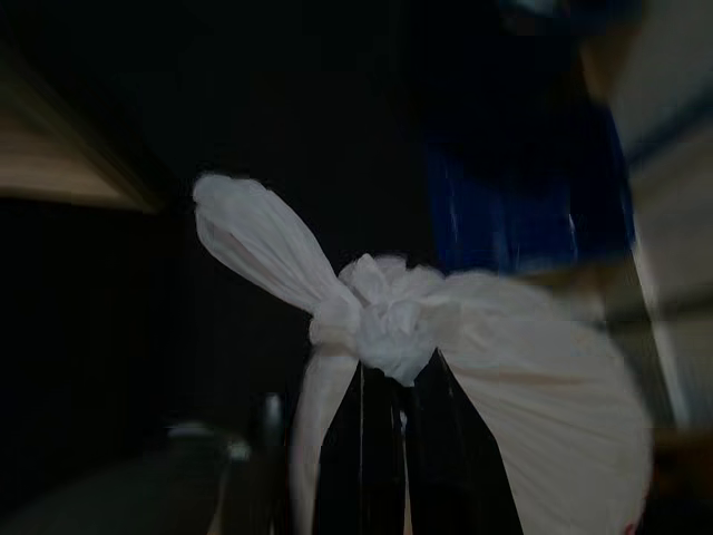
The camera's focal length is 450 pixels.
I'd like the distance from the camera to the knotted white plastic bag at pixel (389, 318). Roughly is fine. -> 0.10 metres
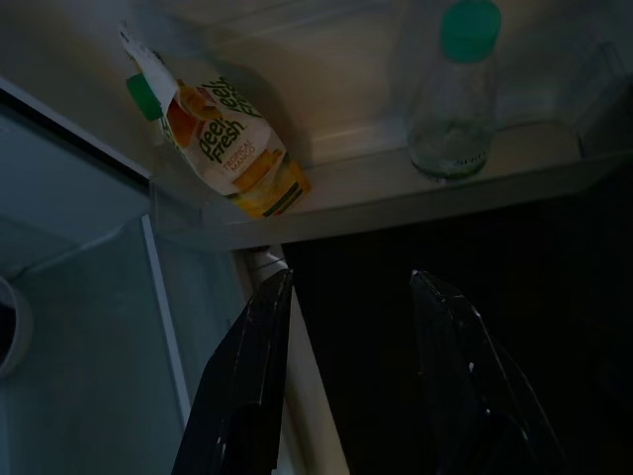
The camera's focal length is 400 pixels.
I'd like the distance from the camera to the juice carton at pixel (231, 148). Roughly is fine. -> 0.25 metres
